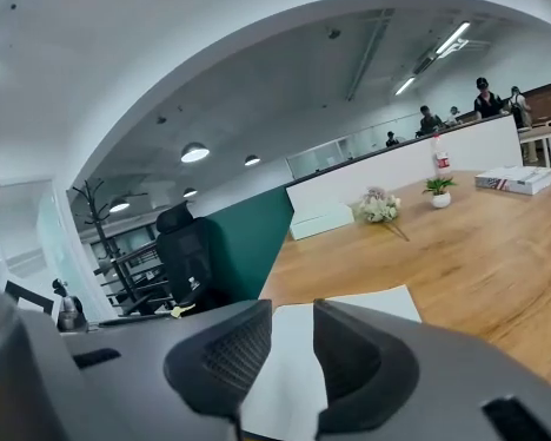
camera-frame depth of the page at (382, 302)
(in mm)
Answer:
about 218 millimetres
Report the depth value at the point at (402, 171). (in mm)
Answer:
about 801 millimetres
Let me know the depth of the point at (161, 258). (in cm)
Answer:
about 121.4 centimetres
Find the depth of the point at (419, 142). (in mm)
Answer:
about 740 millimetres
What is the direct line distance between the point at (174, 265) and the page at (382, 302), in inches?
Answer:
about 51.6 inches
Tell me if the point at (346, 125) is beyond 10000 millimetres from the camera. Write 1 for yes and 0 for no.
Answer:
0
